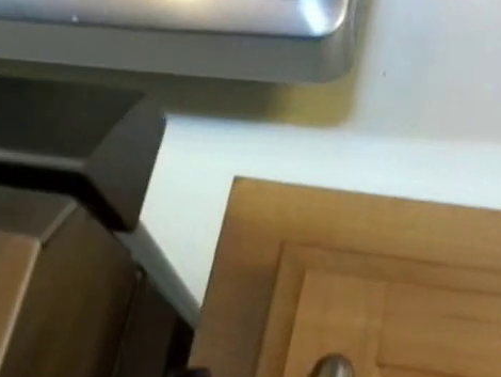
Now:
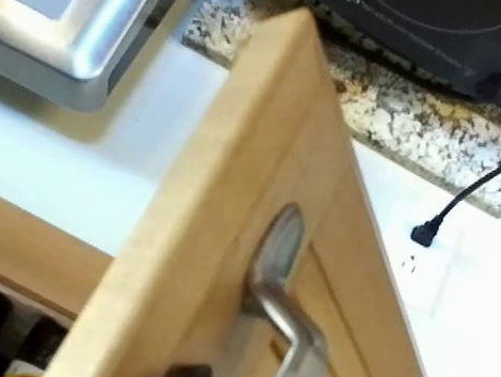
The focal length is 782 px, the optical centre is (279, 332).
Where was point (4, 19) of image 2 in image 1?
[210, 3]
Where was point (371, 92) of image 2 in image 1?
out of view
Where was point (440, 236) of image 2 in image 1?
out of view
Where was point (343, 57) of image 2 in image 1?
out of view
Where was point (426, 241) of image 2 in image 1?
out of view
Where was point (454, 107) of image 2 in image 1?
out of view
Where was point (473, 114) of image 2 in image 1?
out of view
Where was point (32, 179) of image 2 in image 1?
hidden
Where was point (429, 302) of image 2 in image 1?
out of view
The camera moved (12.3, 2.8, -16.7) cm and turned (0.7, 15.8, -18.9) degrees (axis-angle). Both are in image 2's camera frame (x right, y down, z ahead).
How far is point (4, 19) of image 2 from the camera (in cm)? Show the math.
Same point in image 1: (210, 3)
Lens distortion: small
Without the rotation = (210, 3) rotated by (-0.7, -15.8, 18.9) degrees = (104, -41)
Disparity in x = 104 - 4 = 100 px
Pixels from centre = 104 - 279 = -175 px
Depth = (focal length * move right - pixels from centre * move ahead) / disparity = (782 * 12.3 - (-175) * (-16.7)) / 100 = (9618.6 - 2922.5) / 100 = 6696.1 / 100 = 67.0 cm
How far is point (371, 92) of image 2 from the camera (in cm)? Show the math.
Same point in image 1: out of view, so can't triangulate
Depth by eye ~ 88.5 cm
